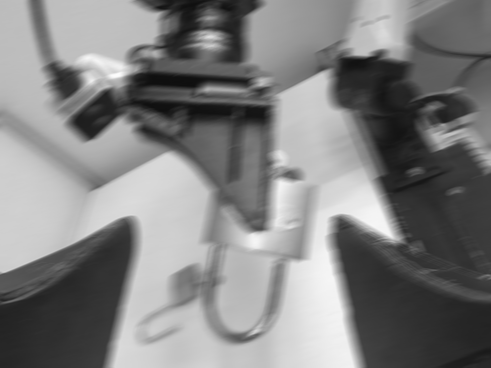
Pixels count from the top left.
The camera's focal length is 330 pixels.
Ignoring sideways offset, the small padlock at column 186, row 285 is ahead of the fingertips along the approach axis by 13.2 centimetres.
